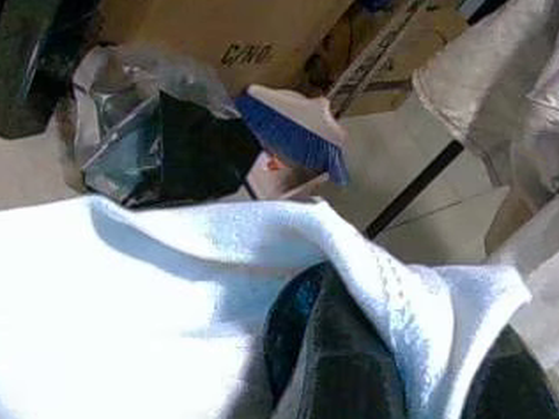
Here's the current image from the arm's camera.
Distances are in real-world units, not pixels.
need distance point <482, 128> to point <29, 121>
66.9 cm.
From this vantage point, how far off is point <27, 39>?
100.8 cm.
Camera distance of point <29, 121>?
111.5 cm.
